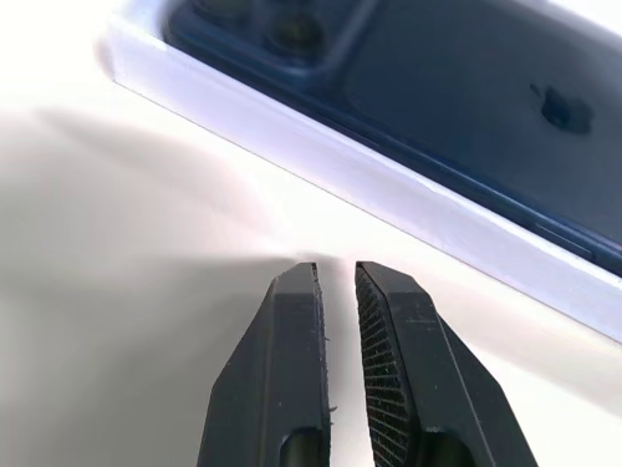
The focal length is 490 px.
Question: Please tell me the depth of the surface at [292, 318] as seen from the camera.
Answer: 7.1 centimetres.

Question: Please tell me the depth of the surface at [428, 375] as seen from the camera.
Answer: 6.5 centimetres.

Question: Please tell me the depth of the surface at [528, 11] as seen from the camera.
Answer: 14.9 centimetres.

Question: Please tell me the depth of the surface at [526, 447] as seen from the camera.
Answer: 5.8 centimetres.

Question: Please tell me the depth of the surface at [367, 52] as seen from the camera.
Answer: 11.9 centimetres.

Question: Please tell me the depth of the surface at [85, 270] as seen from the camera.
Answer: 10.0 centimetres.

